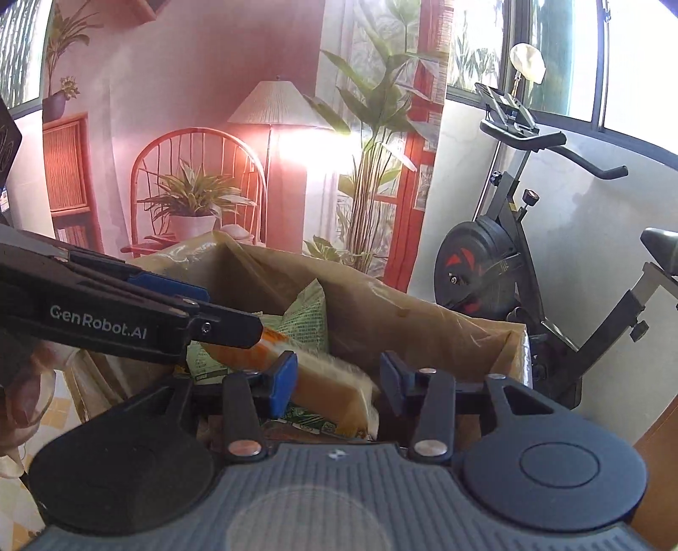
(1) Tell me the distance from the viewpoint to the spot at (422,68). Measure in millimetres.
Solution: Around 727 millimetres.
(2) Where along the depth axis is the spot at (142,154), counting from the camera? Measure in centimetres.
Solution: Around 69.1 centimetres.
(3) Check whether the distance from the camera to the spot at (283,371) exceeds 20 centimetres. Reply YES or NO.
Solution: NO.
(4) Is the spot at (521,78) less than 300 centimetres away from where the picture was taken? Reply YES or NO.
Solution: YES.
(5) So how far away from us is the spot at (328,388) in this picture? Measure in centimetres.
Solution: Around 13.4 centimetres.
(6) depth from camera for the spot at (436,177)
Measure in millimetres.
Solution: Around 1214 millimetres.
